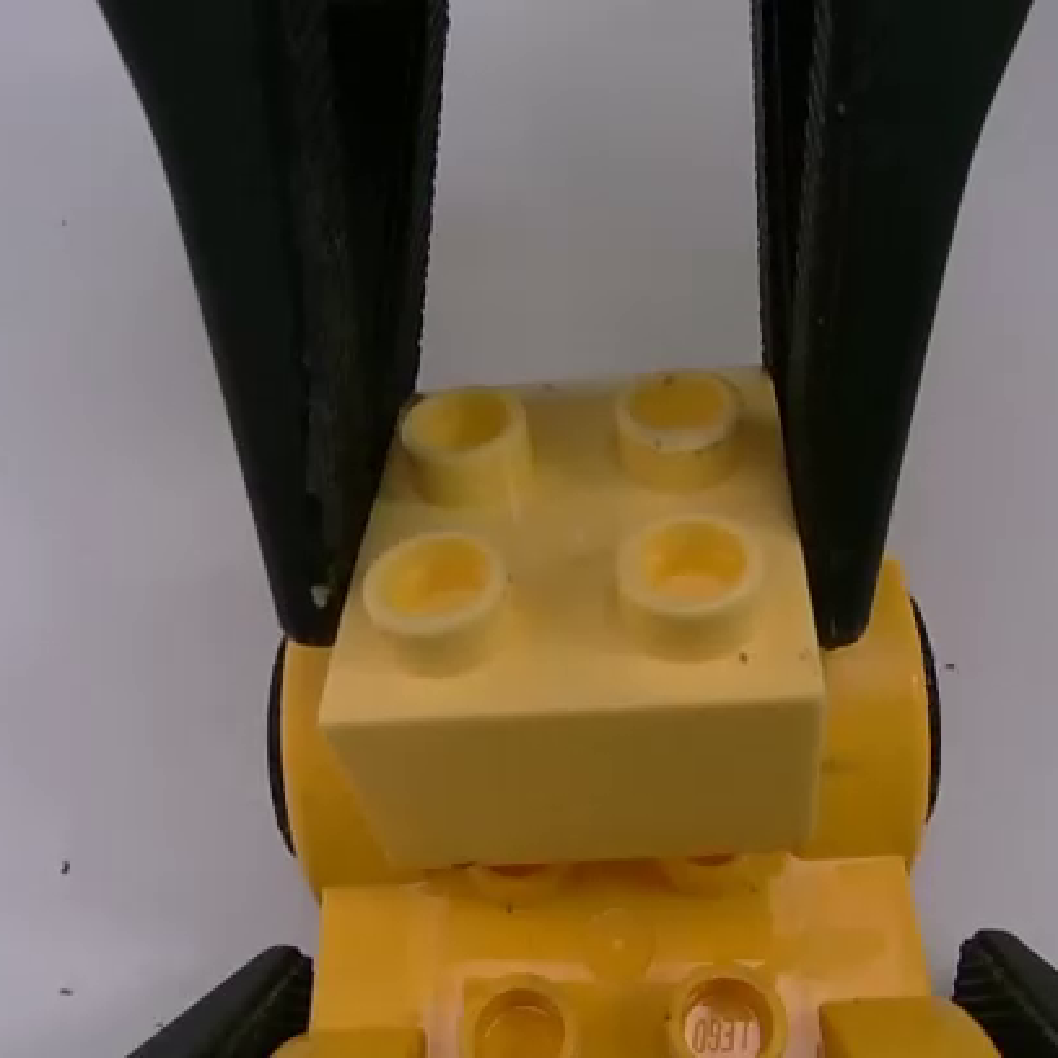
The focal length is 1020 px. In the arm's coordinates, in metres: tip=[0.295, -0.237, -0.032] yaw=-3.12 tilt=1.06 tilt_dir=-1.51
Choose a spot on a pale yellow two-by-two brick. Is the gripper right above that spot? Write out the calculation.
Pale yellow two-by-two brick: pixel (576, 774)
Where the gripper would land: (637, 999)
Gap right in the picture ≈ -0.002 m
Gap up in the picture ≈ 0.006 m
Picture right, in the arm's axes = (cos(yaw), sin(yaw)) = (cos(-3.12), sin(-3.12)) = (-1.000, -0.022)
Picture up, in the arm's axes = (-sin(yaw), cos(yaw)) = (0.022, -1.000)
Move = gap right * picture right + gap up * picture up = -0.002 * (-1.000, -0.022) + 0.006 * (0.022, -1.000) = (0.002, -0.006) m
Goal = tip + move = (0.295, -0.237) + (0.002, -0.006) = (0.297, -0.243) m
Length of the move = sqrt(0.002^2 + (-0.006)^2) = 0.006 m
Lined up (within 0.02 m)? 0.006 < 0.02, so yes
